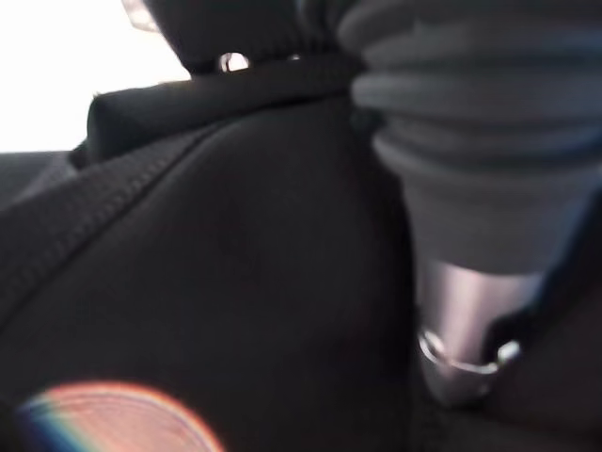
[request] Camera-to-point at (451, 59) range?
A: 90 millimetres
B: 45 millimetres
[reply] A
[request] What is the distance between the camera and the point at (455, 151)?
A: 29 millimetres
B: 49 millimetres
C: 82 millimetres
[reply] C
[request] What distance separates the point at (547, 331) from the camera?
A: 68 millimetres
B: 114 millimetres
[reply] B
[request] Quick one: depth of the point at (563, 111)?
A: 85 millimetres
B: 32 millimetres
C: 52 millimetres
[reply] A
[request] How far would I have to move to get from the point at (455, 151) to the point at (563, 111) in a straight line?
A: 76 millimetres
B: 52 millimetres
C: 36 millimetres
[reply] C
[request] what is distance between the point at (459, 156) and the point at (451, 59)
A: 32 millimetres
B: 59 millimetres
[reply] A
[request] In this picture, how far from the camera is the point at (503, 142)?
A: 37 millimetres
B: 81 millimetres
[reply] B
